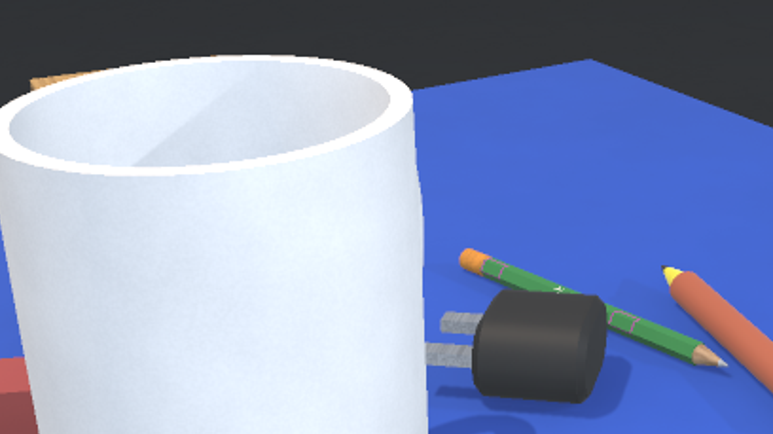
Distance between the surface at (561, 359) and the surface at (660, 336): 5 centimeters
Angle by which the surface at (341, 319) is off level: 90°
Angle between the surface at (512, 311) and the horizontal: 1°
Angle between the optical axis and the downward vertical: 70°
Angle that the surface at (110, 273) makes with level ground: 90°
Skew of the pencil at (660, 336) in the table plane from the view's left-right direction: 53°
